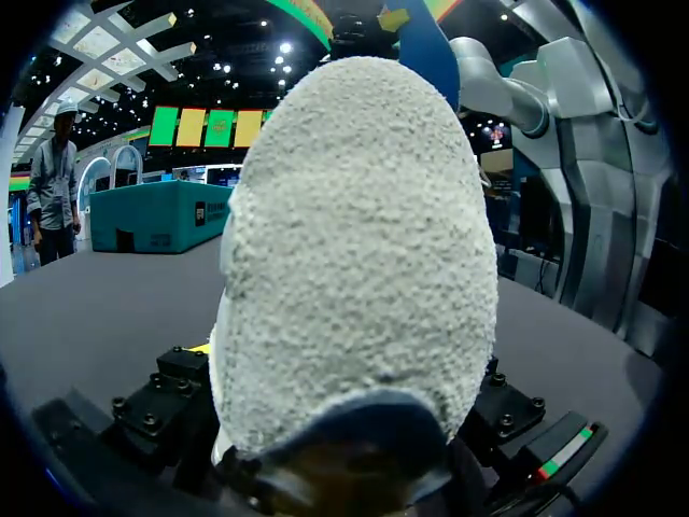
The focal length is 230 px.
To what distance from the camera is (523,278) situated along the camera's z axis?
0.878 meters

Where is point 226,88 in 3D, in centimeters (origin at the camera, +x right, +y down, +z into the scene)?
(-259.5, -400.7, 388.9)

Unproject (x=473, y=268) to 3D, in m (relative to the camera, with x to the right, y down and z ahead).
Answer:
(0.034, 0.003, 0.050)

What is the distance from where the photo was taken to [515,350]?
0.135 m

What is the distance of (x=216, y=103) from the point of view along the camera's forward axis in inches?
155.81

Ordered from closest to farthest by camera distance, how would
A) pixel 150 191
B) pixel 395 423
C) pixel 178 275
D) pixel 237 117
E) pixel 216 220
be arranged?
1. pixel 395 423
2. pixel 178 275
3. pixel 150 191
4. pixel 216 220
5. pixel 237 117

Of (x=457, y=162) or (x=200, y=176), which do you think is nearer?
(x=457, y=162)

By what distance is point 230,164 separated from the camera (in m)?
4.491

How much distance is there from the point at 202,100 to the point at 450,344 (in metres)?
6.149

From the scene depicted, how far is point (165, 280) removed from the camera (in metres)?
0.238

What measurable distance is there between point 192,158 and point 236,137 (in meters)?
1.151

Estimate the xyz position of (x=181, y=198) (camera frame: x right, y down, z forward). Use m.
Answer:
(-0.292, -0.110, 0.352)

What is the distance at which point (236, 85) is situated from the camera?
12.904 ft

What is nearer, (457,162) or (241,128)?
(457,162)

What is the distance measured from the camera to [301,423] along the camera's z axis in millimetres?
42

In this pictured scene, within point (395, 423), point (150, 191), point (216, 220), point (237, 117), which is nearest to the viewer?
point (395, 423)

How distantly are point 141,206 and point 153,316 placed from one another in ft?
1.033

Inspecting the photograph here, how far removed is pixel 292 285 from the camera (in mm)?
49

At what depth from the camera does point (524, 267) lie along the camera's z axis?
866mm

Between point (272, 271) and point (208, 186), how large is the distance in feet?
1.795

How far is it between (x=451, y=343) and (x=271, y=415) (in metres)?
0.046

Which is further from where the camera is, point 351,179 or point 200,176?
point 200,176
